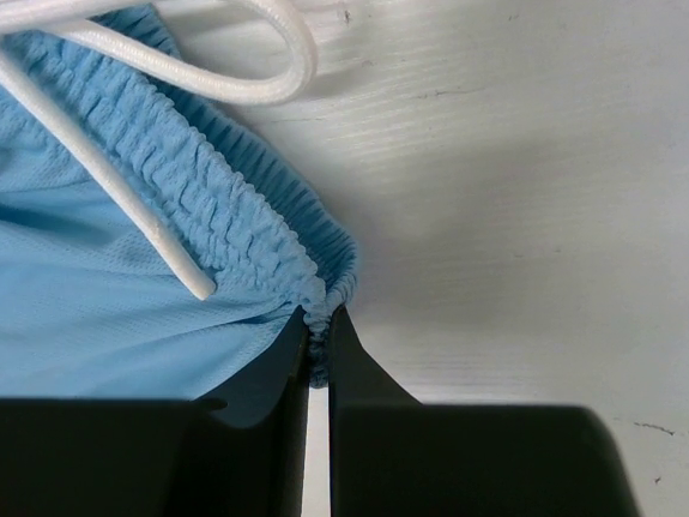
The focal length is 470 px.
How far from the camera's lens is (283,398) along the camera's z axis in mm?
77

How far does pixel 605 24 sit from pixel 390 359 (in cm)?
13.7

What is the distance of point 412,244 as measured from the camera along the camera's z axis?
16.2cm

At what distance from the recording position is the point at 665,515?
0.22 meters

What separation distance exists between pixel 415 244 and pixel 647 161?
7.2 cm

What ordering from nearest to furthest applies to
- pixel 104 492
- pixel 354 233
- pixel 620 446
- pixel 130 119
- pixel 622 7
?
pixel 104 492
pixel 622 7
pixel 130 119
pixel 354 233
pixel 620 446

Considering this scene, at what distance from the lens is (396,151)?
14.4 centimetres

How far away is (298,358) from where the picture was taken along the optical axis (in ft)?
0.33

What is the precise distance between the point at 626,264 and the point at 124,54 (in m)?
0.16

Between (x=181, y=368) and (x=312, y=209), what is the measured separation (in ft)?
0.32

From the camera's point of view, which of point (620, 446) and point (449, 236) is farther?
point (620, 446)

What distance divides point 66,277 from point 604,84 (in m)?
0.20

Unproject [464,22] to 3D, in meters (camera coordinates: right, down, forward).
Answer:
(0.031, -0.061, 0.120)

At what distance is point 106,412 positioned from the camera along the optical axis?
1.31 inches

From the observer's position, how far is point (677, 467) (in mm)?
198

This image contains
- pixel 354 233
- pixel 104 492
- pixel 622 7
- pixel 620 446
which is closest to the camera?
pixel 104 492

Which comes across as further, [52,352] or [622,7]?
[52,352]

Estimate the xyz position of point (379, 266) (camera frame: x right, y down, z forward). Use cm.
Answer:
(1.3, 0.3, 17.1)

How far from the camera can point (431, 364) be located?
0.634 ft

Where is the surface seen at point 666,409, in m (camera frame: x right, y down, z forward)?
(0.126, 0.059, 0.181)

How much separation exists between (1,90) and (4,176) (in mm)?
32

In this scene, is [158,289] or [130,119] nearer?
[130,119]

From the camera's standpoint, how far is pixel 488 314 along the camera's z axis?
0.17 metres
